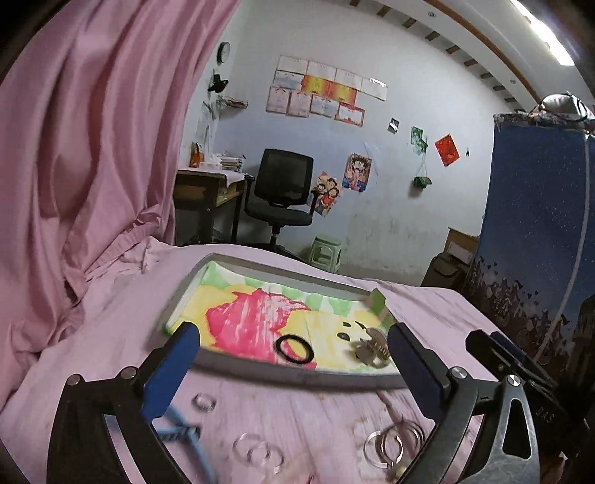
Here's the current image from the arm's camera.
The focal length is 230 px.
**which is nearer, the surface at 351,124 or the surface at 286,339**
The surface at 286,339

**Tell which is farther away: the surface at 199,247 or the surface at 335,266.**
The surface at 335,266

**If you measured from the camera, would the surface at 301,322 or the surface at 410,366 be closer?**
The surface at 410,366

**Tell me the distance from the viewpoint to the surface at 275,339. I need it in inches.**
~11.5 inches

